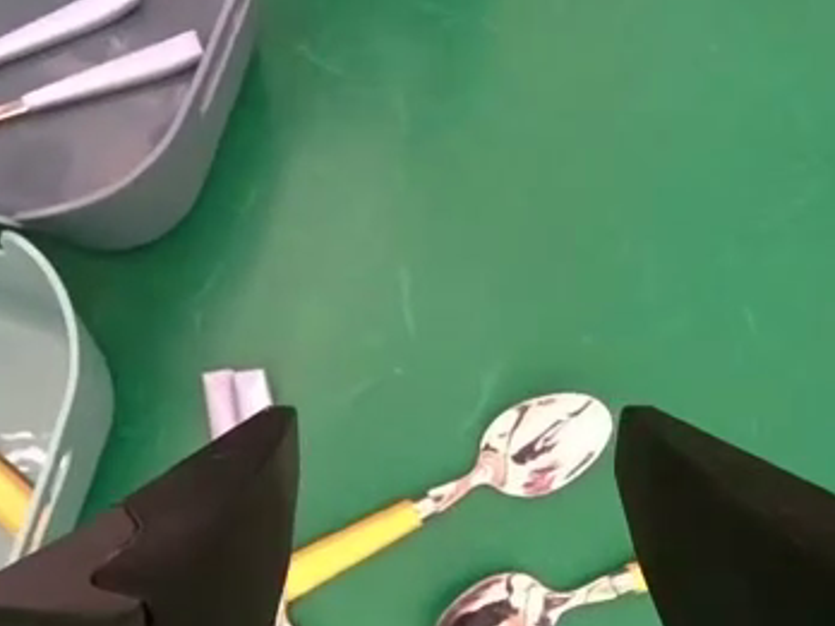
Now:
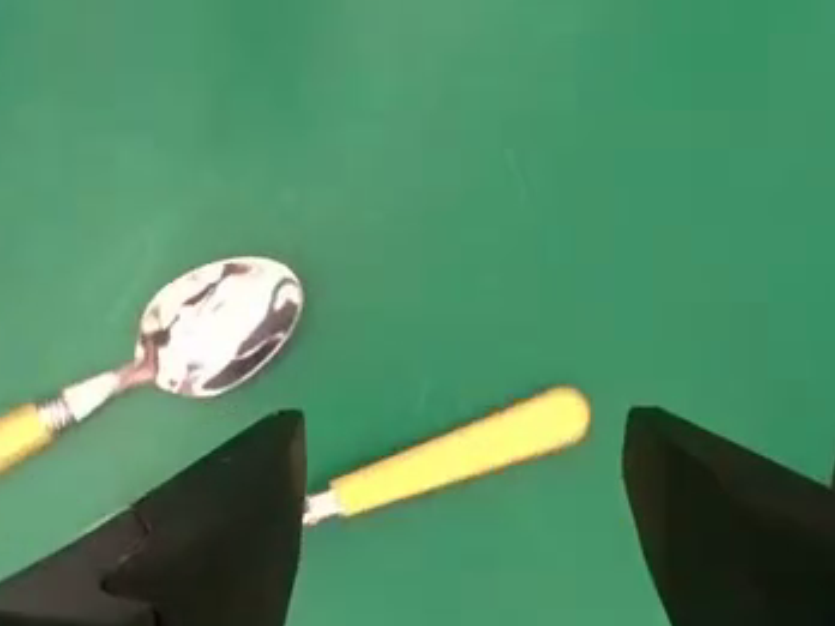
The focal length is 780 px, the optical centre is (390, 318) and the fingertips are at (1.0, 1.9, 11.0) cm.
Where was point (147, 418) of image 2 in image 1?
[485, 512]
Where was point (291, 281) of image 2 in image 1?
[602, 414]
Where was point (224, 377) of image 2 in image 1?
[543, 484]
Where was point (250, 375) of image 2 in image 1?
[565, 483]
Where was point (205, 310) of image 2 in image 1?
[528, 432]
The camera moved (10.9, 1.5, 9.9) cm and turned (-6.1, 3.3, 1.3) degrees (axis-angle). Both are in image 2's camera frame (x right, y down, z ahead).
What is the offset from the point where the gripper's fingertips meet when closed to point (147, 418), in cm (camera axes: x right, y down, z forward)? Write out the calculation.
Match in image 1: (485, 512)
Lens distortion: small
With the camera's turn undone = (485, 512) rotated by (6.1, -3.3, -1.3) degrees = (442, 423)
Parallax in x = 442 − 147 = 295 px
Pixels from centre = 442 − 390 = 52 px
Depth = (focal length × move right − pixels from centre × move ahead) / parallax = (780 × 10.9 − 52 × 9.9) / 295 = (8502 − 514.8) / 295 = 7987.2 / 295 = 27.1 cm
Right of the camera = (x − centre x) × depth / focal length = (147 − 390) × 27.1 / 780 = -8.4 cm
Down from the camera = (y − centre y) × depth / focal length = (418 − 318) × 27.1 / 780 = 3.5 cm
Offset = (right, down, depth) − fingertips = (-8.4, 3.5, 27.1) − (1.0, 1.9, 11.0) = (-9.4, 1.6, 16.1) cm
Between the fingers? no
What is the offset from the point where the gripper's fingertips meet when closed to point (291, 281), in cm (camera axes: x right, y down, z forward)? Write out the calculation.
Match in image 1: (602, 414)
Lens distortion: small
With the camera's turn undone = (602, 414) rotated by (6.1, -3.3, -1.3) degrees = (554, 326)
Parallax in x = 554 − 291 = 263 px
Pixels from centre = 554 − 390 = 164 px
Depth = (focal length × move right − pixels from centre × move ahead) / parallax = (780 × 10.9 − 164 × 9.9) / 263 = (8502 − 1623.6) / 263 = 6878.4 / 263 = 26.2 cm
Right of the camera = (x − centre x) × depth / focal length = (291 − 390) × 26.2 / 780 = -3.3 cm
Down from the camera = (y − centre y) × depth / focal length = (281 − 318) × 26.2 / 780 = -1.2 cm
Offset = (right, down, depth) − fingertips = (-3.3, -1.2, 26.2) − (1.0, 1.9, 11.0) = (-4.3, -3.1, 15.2) cm
Between the fingers? no
